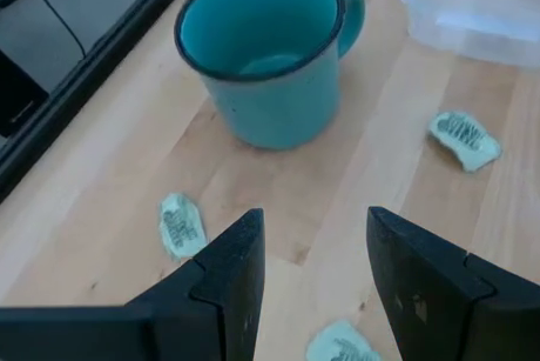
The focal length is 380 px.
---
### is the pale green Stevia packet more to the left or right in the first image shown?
Right.

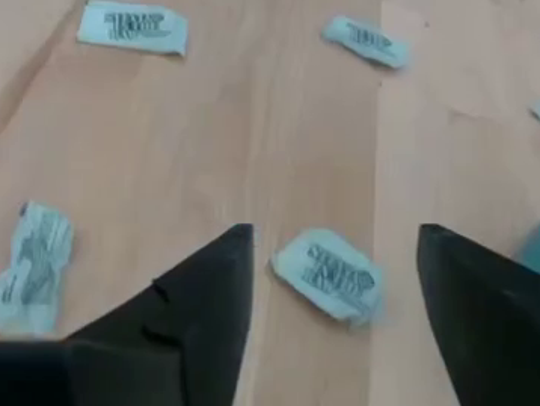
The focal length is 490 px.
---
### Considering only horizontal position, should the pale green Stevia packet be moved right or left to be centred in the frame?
Right.

